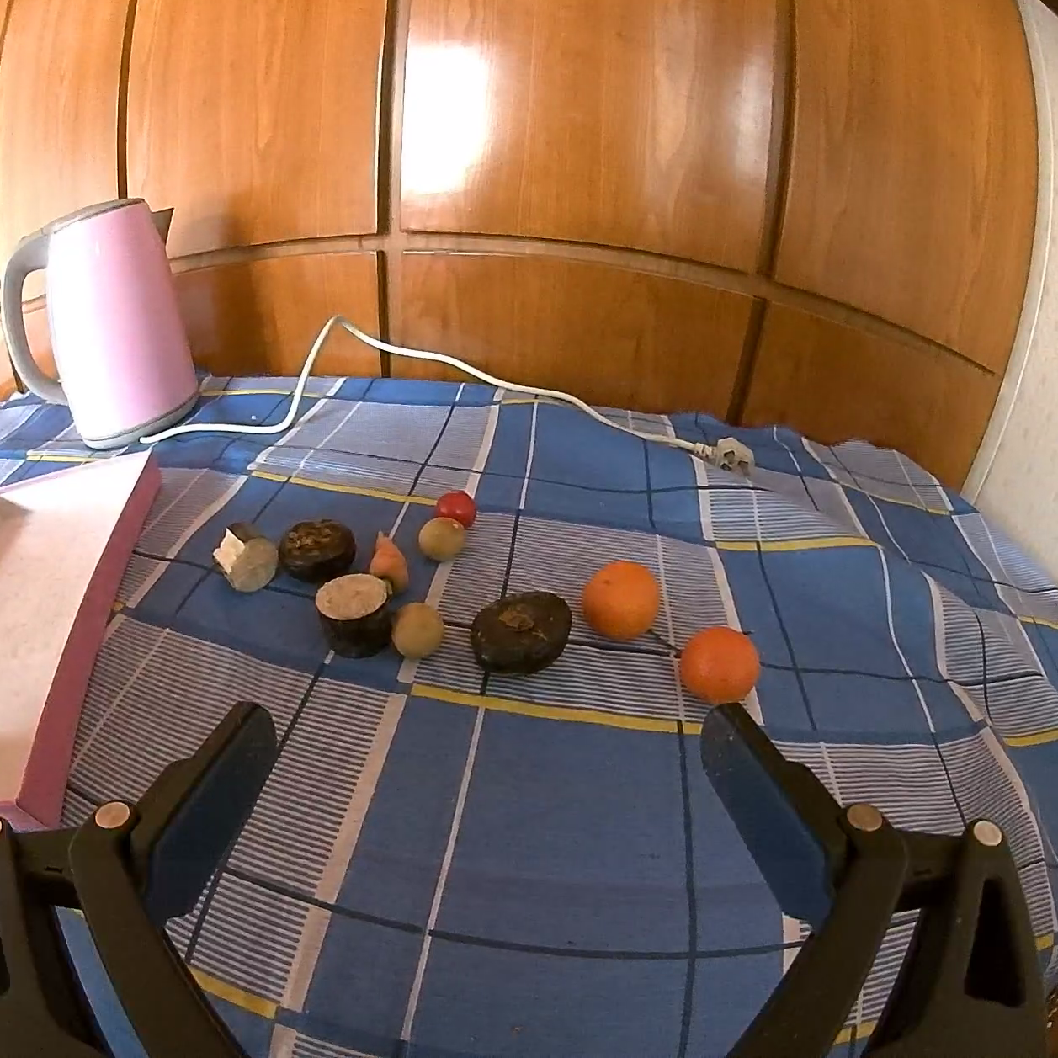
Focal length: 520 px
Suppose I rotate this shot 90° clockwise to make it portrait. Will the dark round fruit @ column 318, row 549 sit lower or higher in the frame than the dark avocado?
Higher.
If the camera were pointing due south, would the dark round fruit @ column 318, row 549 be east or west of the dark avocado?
East.
